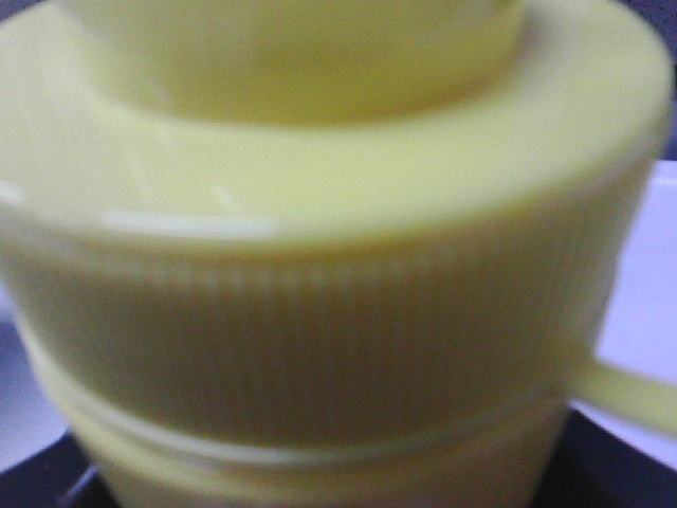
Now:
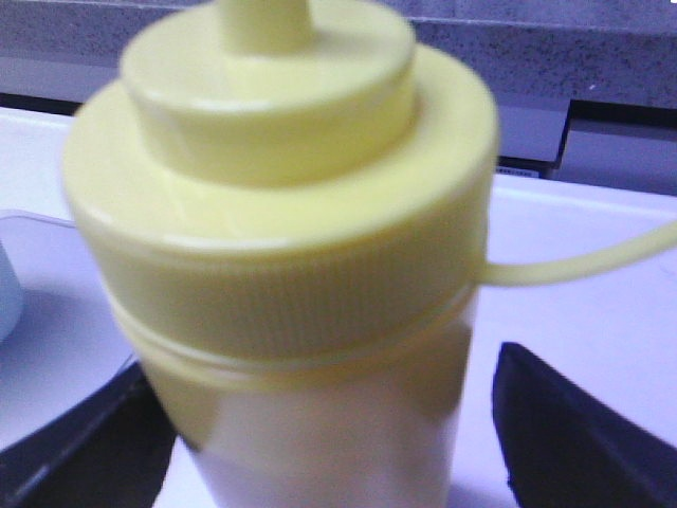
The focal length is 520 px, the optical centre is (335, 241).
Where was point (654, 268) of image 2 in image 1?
out of view
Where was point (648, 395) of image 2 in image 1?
out of view
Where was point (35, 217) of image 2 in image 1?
out of view
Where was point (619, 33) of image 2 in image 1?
out of view
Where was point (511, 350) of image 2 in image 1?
on the gripper
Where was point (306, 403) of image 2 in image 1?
out of view
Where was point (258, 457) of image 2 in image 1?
out of view
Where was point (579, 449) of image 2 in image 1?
on the gripper
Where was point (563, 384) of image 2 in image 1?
on the gripper
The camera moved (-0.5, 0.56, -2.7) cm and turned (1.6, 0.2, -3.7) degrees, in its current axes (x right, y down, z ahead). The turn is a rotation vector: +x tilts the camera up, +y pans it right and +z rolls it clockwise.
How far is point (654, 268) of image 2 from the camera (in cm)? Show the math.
Same point in image 1: out of view, so can't triangulate
Depth by eye ≈ 27.7 cm
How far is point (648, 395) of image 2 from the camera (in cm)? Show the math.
Same point in image 1: out of view, so can't triangulate
Depth by eye ≈ 22.1 cm
